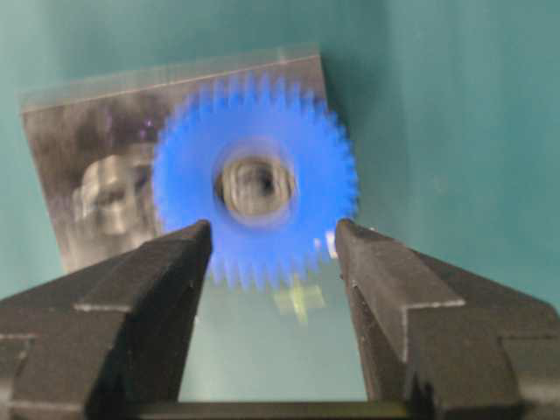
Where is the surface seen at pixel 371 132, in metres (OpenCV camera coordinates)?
(0.050, -0.045, 0.297)

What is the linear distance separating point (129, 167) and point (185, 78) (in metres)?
0.052

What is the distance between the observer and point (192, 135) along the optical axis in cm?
22.8

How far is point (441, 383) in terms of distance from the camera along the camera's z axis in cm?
8.1

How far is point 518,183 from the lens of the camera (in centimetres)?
30.2

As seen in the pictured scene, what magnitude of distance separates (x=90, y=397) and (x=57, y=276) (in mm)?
263

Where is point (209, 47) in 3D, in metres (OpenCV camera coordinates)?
(-0.034, -0.086, 0.288)

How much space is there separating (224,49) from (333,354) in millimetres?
182

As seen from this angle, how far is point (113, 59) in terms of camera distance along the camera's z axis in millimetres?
289

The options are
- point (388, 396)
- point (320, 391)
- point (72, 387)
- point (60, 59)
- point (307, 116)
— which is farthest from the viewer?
point (320, 391)

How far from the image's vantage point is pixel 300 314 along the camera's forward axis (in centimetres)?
32.8

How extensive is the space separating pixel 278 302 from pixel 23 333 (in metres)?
0.249

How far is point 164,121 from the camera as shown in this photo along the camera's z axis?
10.99 inches

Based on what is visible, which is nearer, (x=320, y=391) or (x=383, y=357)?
(x=383, y=357)

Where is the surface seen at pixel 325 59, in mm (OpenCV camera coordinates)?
(25, -81, 288)

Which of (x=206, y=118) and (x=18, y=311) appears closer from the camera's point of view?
(x=18, y=311)

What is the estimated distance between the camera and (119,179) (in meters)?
0.285

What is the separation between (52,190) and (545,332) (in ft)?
0.854

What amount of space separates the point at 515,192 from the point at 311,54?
0.435 feet

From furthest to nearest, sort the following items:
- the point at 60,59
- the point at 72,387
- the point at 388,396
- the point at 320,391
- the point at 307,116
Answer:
1. the point at 320,391
2. the point at 60,59
3. the point at 307,116
4. the point at 388,396
5. the point at 72,387

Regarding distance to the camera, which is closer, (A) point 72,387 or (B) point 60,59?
(A) point 72,387

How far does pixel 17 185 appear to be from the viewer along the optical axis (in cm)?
30.9

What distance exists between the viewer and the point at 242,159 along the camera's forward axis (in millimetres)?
230
